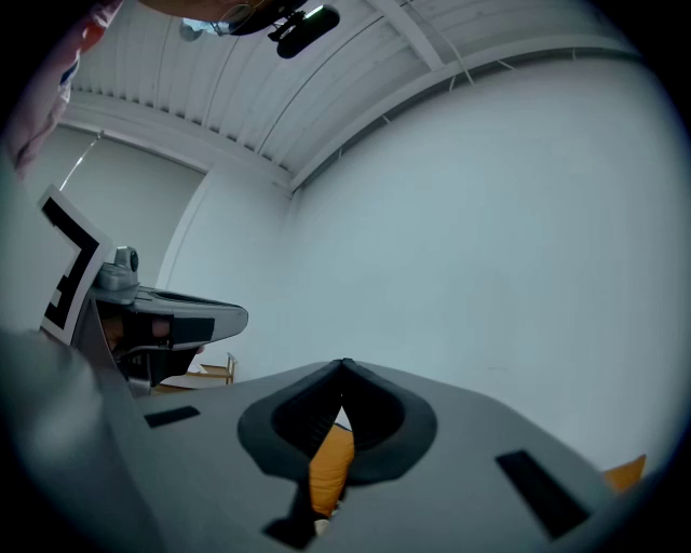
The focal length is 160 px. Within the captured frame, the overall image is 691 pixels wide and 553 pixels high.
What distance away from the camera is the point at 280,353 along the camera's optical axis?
1.16 m

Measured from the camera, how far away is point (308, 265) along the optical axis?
3.944ft

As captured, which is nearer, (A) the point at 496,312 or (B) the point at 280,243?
(A) the point at 496,312

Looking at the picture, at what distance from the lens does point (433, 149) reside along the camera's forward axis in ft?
2.27

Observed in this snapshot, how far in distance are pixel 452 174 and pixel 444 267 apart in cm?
45.4

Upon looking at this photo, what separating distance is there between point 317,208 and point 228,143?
134.6cm

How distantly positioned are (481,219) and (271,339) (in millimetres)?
1625

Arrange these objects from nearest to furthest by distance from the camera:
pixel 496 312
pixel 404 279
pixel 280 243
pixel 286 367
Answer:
pixel 496 312
pixel 404 279
pixel 286 367
pixel 280 243

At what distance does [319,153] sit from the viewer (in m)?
1.34

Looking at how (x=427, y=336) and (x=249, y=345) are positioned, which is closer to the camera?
(x=427, y=336)

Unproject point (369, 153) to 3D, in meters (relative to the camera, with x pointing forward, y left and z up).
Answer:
(1.079, -0.179, 0.951)

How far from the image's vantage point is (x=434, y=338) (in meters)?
0.51

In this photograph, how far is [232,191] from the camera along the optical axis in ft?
4.45

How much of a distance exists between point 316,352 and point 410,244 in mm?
764

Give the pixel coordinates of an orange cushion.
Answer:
(330, 471)

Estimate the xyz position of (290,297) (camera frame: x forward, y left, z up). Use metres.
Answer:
(1.252, 0.441, -0.162)

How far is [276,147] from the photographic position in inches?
56.64

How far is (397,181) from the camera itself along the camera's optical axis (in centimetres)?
81.7
